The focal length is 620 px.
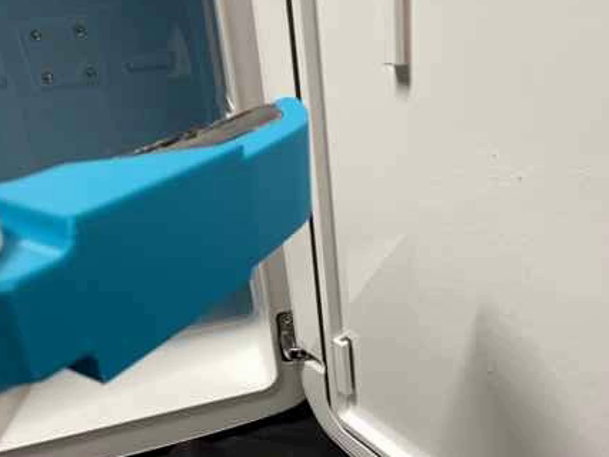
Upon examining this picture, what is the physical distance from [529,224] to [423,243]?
0.170 ft

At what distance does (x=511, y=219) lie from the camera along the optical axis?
206 mm

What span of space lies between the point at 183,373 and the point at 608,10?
31.8 cm

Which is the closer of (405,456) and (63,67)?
(405,456)

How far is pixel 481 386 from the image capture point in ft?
0.811

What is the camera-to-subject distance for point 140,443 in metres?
0.371

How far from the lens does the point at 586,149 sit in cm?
17.6

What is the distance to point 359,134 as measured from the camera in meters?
0.254

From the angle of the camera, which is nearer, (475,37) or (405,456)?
(475,37)

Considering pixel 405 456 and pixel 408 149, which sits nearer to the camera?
pixel 408 149

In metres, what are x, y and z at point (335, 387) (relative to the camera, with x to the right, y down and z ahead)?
(0.017, 0.086, 0.333)

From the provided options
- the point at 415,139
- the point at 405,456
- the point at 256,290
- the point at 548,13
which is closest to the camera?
the point at 548,13

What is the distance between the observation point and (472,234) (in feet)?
0.730

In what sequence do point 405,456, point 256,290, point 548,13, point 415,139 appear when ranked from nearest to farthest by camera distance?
point 548,13 < point 415,139 < point 405,456 < point 256,290

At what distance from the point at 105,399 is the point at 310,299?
0.152 m

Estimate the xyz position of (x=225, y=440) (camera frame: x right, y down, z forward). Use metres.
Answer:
(-0.048, 0.130, 0.380)

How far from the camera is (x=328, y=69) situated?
25.7cm

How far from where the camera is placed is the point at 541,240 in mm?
200

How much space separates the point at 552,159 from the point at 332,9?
0.106 m

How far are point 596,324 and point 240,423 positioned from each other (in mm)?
247

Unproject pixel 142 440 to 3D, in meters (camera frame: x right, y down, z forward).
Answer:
(-0.096, 0.126, 0.371)

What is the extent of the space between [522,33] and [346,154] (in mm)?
99

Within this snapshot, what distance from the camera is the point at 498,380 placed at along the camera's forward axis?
238mm
